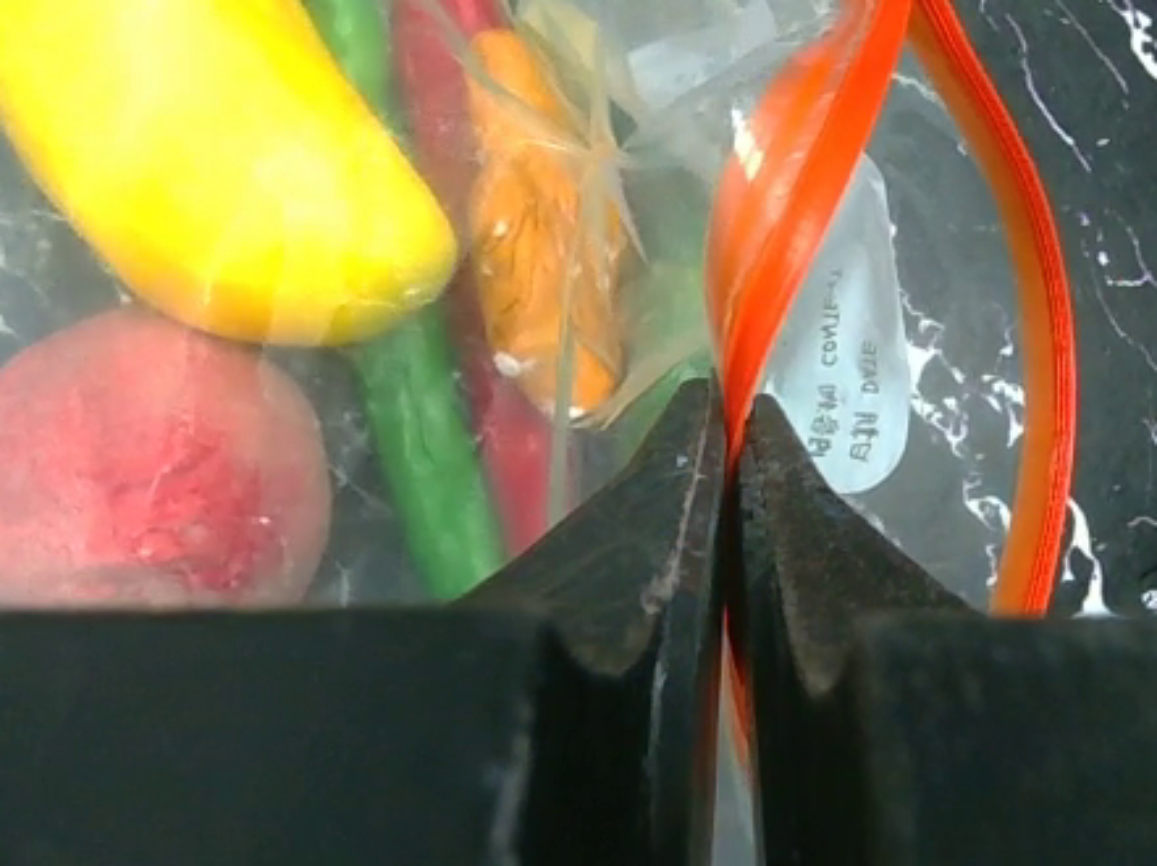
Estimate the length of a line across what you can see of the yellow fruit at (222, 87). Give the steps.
Physical size: about 6.2 cm
Edges: (59, 203), (311, 24)
Apparent size = sqrt((311 - 59)^2 + (203 - 24)^2) = 309 px
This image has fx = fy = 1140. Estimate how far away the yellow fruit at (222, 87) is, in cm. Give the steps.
Depth = focal length * physical size / apparent size = 1140 * 6.2 / 309 = 22.9 cm
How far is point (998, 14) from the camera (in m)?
0.340
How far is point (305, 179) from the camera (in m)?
0.233
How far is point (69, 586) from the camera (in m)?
0.226
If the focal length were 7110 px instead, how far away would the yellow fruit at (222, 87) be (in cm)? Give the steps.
Depth = focal length * physical size / apparent size = 7110 * 6.2 / 309 = 142.7 cm
